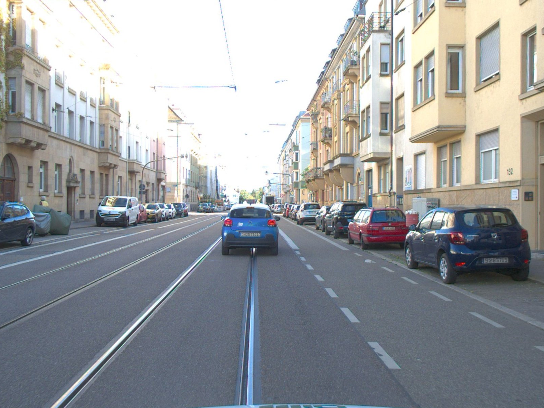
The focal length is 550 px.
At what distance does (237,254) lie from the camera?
16.7 meters

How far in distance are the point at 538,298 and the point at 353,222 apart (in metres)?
12.5

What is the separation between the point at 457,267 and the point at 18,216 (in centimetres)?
1604

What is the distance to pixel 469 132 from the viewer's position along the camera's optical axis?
1981cm

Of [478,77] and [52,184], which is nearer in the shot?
[478,77]

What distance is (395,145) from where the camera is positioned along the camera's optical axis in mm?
30183

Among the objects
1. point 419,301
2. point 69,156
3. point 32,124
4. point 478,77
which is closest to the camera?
point 419,301

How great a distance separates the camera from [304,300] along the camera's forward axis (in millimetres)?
8769

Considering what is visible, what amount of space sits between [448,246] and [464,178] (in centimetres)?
997

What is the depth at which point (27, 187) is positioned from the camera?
29743mm

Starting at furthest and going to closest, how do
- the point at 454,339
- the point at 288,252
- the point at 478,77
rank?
1. the point at 478,77
2. the point at 288,252
3. the point at 454,339

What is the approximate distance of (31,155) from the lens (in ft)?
99.0

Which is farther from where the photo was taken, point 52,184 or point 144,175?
point 144,175

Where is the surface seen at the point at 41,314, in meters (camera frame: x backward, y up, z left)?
(-7.72, -1.48, 3.23)

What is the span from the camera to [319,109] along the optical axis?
6721cm

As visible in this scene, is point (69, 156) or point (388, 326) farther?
point (69, 156)

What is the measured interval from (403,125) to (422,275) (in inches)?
669

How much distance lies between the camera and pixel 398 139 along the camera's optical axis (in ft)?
97.0

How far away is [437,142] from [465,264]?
1331 cm

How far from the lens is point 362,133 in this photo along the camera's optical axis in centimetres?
3430

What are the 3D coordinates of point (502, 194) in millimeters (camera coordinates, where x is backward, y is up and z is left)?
(-17082, 271, -7171)

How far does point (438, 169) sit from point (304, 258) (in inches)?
401

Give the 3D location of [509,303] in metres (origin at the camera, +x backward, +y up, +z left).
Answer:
(-8.91, -1.54, -3.86)
